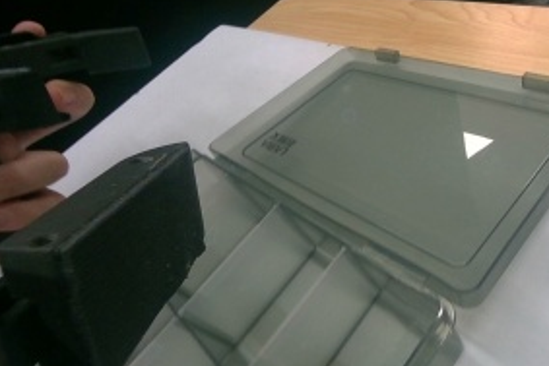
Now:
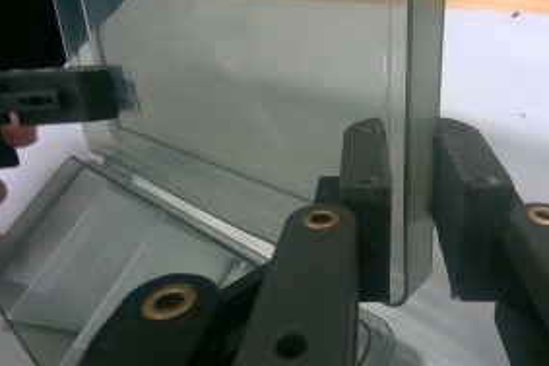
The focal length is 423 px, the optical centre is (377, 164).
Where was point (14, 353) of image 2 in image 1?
hidden
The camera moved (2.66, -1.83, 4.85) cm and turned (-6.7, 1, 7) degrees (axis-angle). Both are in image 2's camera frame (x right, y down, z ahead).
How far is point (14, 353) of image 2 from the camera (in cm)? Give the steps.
Match in image 1: hidden, so can't triangulate
Depth ≈ 16.7 cm
